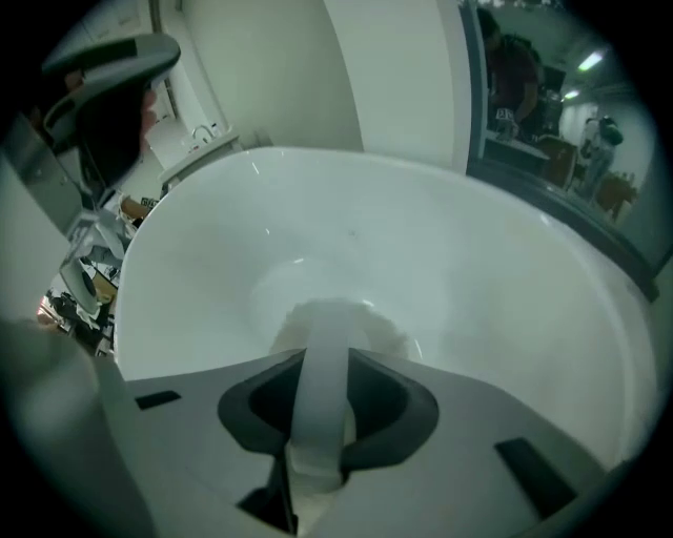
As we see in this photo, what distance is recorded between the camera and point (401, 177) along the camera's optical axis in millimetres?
295

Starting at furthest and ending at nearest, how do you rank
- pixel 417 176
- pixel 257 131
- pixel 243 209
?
pixel 257 131
pixel 243 209
pixel 417 176

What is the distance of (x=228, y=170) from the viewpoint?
58.3 cm

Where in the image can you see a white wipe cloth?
(321, 369)

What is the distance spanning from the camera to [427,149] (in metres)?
0.23

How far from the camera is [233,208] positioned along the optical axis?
619 mm

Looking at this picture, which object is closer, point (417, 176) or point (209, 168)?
point (417, 176)

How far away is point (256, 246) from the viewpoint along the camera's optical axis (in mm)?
654

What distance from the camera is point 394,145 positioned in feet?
0.89

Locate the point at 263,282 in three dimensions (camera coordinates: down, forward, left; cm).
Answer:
(4.3, 65.1, 30.9)

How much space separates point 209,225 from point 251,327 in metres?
0.47

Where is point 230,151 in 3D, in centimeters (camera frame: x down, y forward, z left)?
(-71.8, 71.0, 62.0)

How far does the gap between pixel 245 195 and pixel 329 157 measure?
0.45 metres

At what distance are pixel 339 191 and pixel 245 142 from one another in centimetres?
98.8

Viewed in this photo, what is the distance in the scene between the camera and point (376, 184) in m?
0.35

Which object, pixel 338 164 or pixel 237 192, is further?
pixel 237 192

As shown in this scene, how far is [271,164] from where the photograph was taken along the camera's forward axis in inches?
21.43

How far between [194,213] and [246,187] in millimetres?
260
